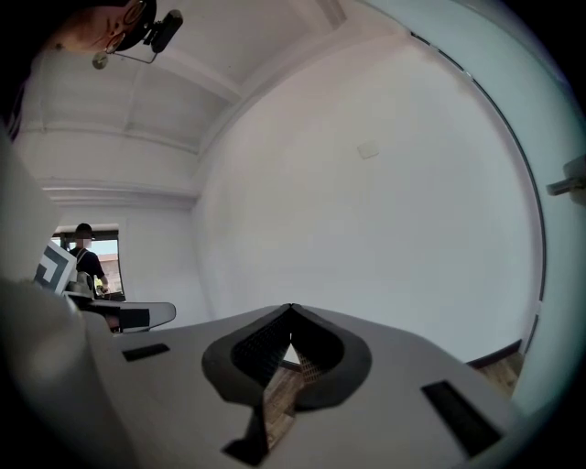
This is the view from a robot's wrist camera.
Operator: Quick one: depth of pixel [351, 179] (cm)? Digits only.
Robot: 67.2
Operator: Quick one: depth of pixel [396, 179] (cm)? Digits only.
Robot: 55.6
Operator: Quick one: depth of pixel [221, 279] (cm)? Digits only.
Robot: 135.4
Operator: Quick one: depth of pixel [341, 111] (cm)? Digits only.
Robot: 65.1
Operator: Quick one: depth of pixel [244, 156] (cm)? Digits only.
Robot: 109.2
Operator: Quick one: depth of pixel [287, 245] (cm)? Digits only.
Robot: 89.9
